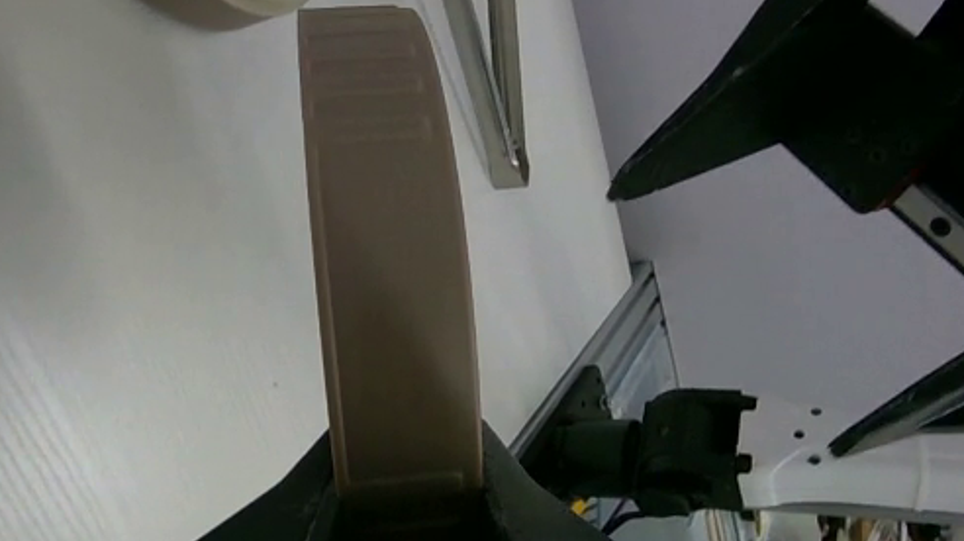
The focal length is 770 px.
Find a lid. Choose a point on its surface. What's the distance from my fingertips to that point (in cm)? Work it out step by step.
Where the fingertips would meet: at (408, 437), depth ≈ 14.9 cm
Lid: at (385, 259), depth ≈ 10.1 cm
Ahead = object depth − fingertip depth = 10.1 − 14.9 = -4.8 cm
Right of the fingertips ≈ -0.3 cm
Down from the fingertips ≈ -3.0 cm
Total distance = √(ahead² + right² + down²) = √((-4.8)² + (-0.3)² + (-3.0)²) = 5.7 cm
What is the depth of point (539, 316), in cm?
62.1
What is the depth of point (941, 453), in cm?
45.1
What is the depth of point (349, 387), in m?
0.101
